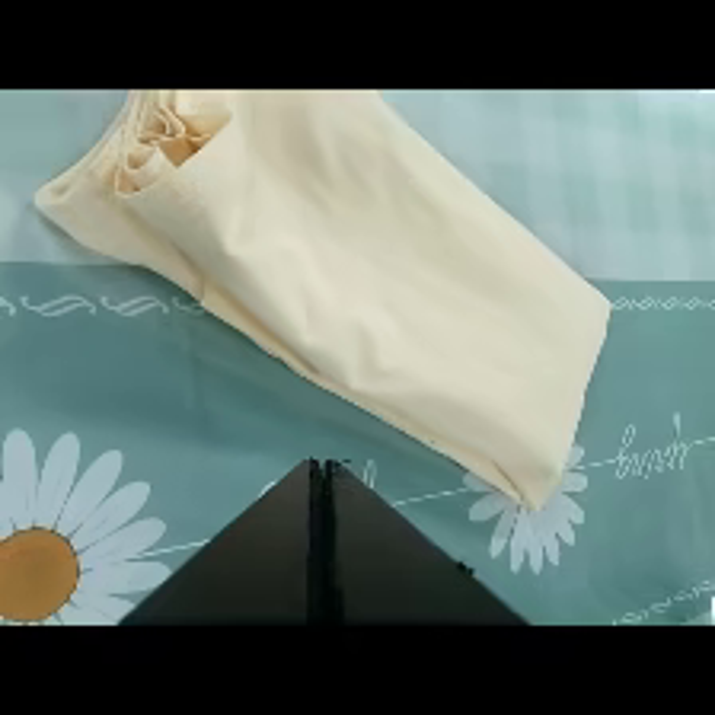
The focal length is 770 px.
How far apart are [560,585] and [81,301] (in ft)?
1.14

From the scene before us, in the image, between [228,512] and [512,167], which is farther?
[512,167]

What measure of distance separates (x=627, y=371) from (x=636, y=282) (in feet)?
0.24

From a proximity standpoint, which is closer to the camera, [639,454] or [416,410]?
[416,410]

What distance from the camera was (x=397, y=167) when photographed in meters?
0.46

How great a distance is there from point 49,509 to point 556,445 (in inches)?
12.51

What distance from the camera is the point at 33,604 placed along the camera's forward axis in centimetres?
31.2

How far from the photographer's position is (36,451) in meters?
0.32

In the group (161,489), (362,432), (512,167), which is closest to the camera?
(161,489)

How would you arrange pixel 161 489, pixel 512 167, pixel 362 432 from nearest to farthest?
pixel 161 489 → pixel 362 432 → pixel 512 167

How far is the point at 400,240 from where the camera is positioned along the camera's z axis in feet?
1.49

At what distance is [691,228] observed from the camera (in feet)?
2.10

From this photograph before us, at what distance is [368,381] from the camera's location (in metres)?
0.41

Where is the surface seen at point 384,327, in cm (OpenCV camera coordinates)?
(2.9, -2.4, 42.8)

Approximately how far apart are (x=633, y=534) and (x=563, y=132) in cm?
29.4

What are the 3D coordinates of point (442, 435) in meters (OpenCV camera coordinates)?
(0.063, 0.038, 0.447)

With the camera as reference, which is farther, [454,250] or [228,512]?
[454,250]

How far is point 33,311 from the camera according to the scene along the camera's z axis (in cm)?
32.7

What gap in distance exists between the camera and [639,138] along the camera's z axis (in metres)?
0.61

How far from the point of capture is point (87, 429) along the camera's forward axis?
0.34 metres

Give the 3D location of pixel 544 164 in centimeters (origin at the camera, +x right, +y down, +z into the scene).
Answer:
(14.8, -14.4, 53.7)

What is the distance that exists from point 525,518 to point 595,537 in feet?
0.24

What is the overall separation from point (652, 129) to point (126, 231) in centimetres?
46.3
